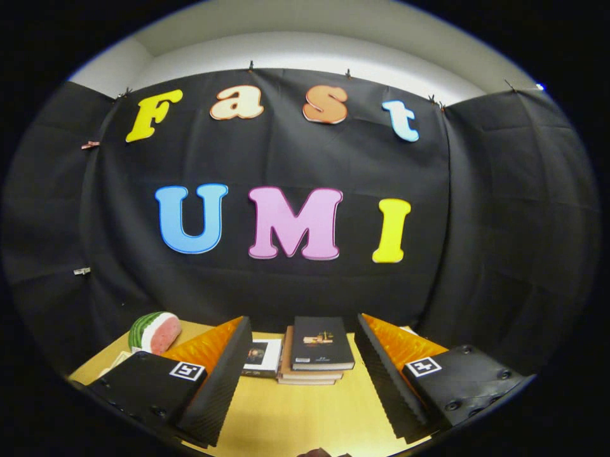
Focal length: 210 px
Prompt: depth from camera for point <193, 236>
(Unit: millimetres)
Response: Around 824 millimetres.

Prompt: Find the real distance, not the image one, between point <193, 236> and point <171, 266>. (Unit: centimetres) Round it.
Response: Looks like 22 centimetres.

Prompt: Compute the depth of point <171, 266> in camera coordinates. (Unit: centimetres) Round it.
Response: It's 83 centimetres away.

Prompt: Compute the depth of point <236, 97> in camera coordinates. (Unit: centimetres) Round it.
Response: Looks like 77 centimetres.

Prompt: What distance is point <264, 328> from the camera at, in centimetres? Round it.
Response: Approximately 88 centimetres.

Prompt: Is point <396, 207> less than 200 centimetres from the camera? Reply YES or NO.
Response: YES

